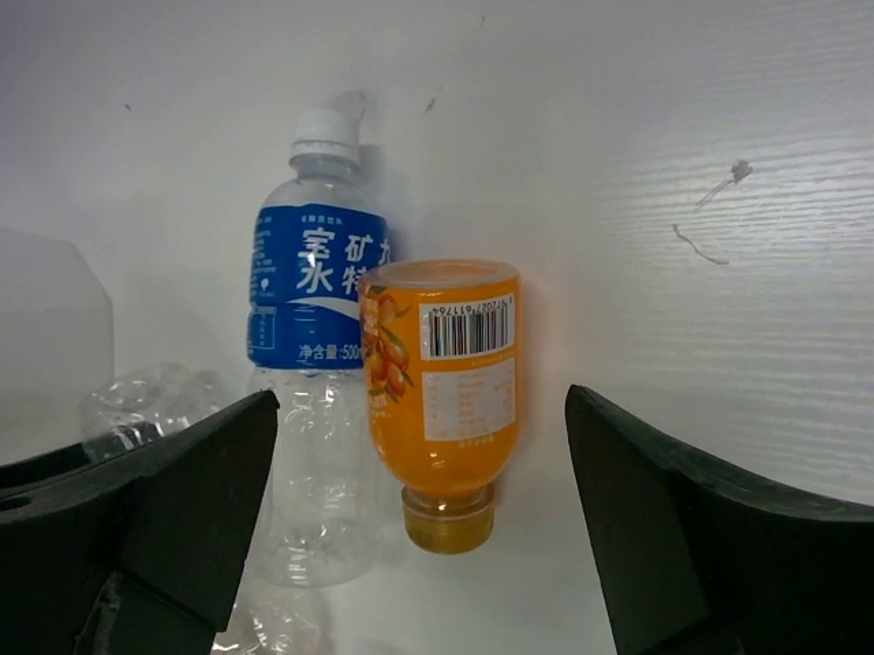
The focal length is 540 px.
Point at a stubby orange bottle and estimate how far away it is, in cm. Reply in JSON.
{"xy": [444, 382], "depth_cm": 18.7}
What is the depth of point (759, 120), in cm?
20.0
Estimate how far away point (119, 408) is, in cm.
26.6
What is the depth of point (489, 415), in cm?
19.5
